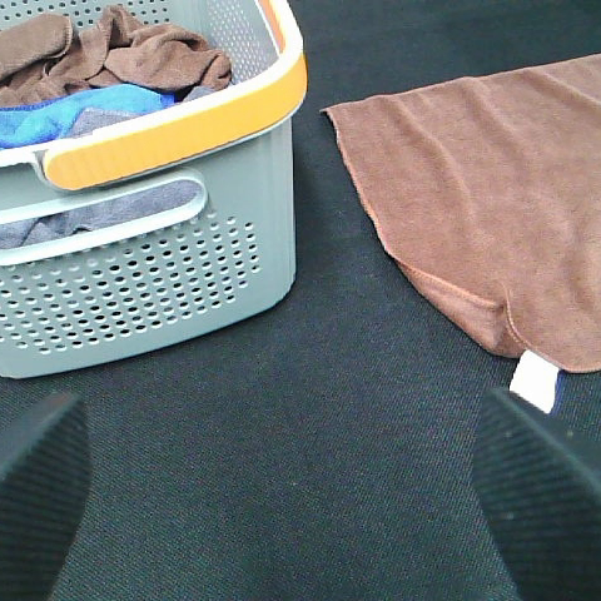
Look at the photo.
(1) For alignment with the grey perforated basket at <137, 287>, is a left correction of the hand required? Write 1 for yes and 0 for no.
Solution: 1
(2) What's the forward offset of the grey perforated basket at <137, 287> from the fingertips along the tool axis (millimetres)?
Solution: 248mm or so.
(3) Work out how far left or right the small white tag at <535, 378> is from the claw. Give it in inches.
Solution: Looks like 6.5in to the right.
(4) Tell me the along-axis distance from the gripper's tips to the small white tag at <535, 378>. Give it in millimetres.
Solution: About 243mm.
